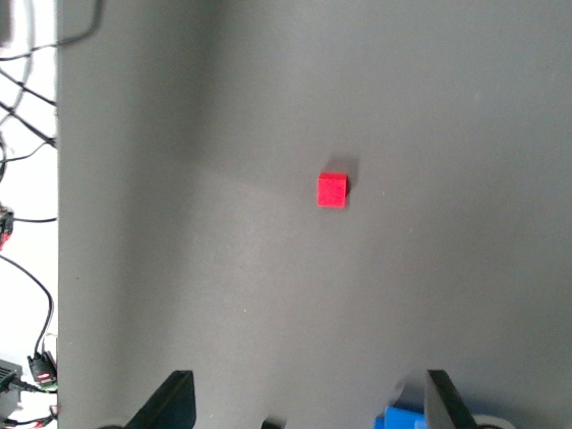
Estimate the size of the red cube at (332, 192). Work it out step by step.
Physical size ≈ 4.5 cm
Edge pixels: (332, 173), (332, 207)
Apparent size = 207 - 173 = 34 px
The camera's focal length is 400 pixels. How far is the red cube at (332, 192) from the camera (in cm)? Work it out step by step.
Depth = focal length · physical size / apparent size = 400 · 4.5 / 34 = 52.9 cm
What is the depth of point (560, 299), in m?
0.580
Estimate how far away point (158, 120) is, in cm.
51.5
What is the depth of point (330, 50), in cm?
46.4
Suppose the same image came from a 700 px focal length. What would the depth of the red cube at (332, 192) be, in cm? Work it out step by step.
Depth = focal length · physical size / apparent size = 700 · 4.5 / 34 = 92.6 cm
